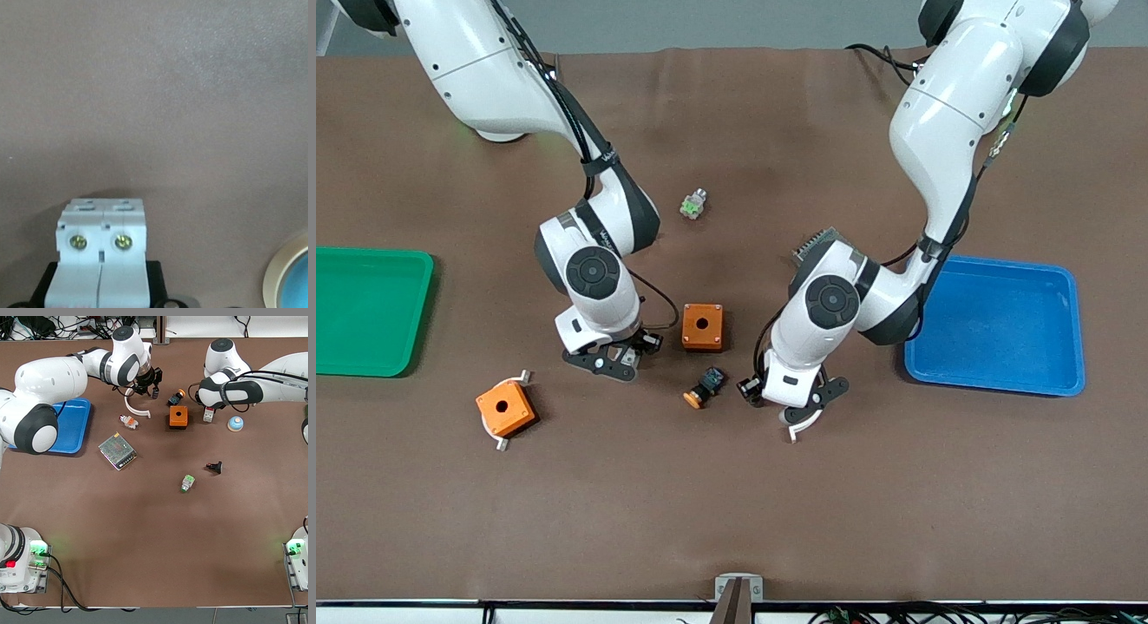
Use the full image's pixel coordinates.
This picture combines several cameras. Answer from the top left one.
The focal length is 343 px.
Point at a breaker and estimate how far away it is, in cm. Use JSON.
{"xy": [102, 242], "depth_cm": 13.5}
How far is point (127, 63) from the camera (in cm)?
17.1
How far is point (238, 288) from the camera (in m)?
0.187
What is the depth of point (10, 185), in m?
0.174
